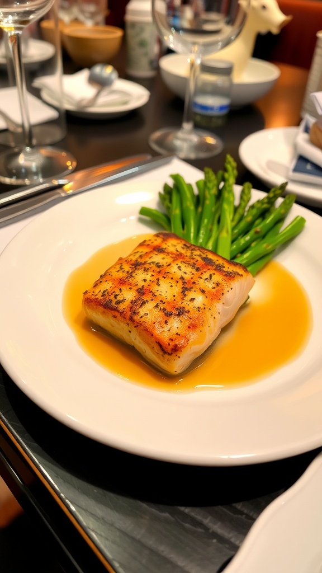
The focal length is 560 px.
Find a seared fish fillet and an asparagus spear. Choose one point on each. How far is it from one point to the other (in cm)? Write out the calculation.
Seared fish fillet: pixel (168, 300), depth ≈ 40.9 cm
Asparagus spear: pixel (226, 215), depth ≈ 50.1 cm
Gap in the image plane ≈ 9.1 cm
Depth gap = 50.1 − 40.9 = 9.2 cm
Straight-line distance = √(gap in the image plane² + depth gap²) = √(9.1² + 9.2²) = 12.9 cm
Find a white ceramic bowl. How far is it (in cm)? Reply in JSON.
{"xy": [240, 89], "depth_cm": 72.6}
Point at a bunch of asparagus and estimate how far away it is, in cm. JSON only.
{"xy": [226, 217], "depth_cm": 49.9}
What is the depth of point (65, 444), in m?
0.360
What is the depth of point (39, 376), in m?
0.356
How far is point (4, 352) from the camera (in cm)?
36.1
